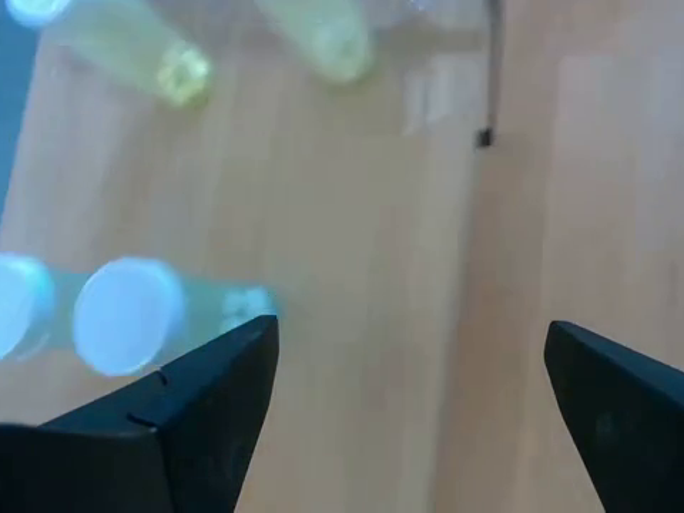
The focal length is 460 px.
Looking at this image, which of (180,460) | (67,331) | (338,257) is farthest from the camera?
(338,257)

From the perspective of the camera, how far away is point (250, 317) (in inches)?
6.22

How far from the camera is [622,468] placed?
0.07m

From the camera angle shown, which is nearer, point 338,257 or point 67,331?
point 67,331

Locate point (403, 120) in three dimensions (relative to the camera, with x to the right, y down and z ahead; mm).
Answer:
(21, -46, 157)

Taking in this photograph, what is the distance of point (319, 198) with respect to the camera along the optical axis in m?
0.16

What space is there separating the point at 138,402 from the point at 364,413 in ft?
0.32

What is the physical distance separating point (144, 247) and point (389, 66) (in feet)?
0.38

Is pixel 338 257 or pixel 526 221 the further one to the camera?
pixel 526 221

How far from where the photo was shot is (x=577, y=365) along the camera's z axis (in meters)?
0.09

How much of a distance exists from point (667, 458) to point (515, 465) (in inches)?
8.99

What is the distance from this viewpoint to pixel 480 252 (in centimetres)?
28.6

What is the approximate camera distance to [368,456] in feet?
0.48

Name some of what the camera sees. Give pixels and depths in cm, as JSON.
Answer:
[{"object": "shelf", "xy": [382, 287], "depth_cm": 15.3}]

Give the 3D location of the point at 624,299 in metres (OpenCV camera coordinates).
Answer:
(0.165, 0.025, 0.257)

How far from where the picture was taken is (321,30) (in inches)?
5.59

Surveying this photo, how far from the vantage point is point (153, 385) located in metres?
0.07
